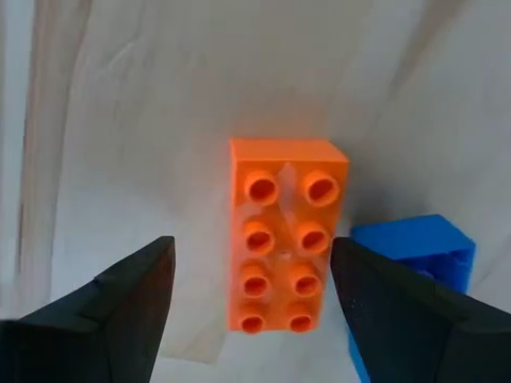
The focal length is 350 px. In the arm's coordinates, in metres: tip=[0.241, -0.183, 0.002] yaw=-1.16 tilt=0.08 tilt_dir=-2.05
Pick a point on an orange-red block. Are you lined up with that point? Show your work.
Orange-red block: pixel (291, 171)
Going straight down, the gripper lands at: (260, 254)
Gap right in the image ≈ 0.007 m
Gap up in the image ≈ 0.030 m
Image right, in the arm's axes = (cos(yaw), sin(yaw)) = (cos(-1.16), sin(-1.16)) = (0.399, -0.917)
Image up, in the arm's axes = (-sin(yaw), cos(yaw)) = (0.917, 0.399)
Move = gap right × image right + gap up × image up = 0.007 × (0.399, -0.917) + 0.030 × (0.917, 0.399) = (0.030, 0.006) m
Goal = tip + move = (0.241, -0.183) + (0.030, 0.006) = (0.271, -0.177) m
Length of the move = √(0.030² + 0.006²) = 0.031 m
Lined up (within 0.02 m)? 0.031 ≥ 0.02, so no
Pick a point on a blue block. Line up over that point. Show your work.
Blue block: pixel (421, 240)
Going straight down, the gripper lands at: (260, 254)
Gap right in the image ≈ 0.054 m
Gap up in the image ≈ 0.002 m
Image right, in the arm's axes = (cos(yaw), sin(yaw)) = (cos(-1.16), sin(-1.16)) = (0.399, -0.917)
Image up, in the arm's axes = (-sin(yaw), cos(yaw)) = (0.917, 0.399)
Move = gap right × image right + gap up × image up = 0.054 × (0.399, -0.917) + 0.002 × (0.917, 0.399) = (0.023, -0.049) m
Goal = tip + move = (0.241, -0.183) + (0.023, -0.049) = (0.264, -0.232) m
Length of the move = √(0.023² + (-0.049)²) = 0.054 m
Lined up already (within 0.02 m)? 0.054 ≥ 0.02, so no
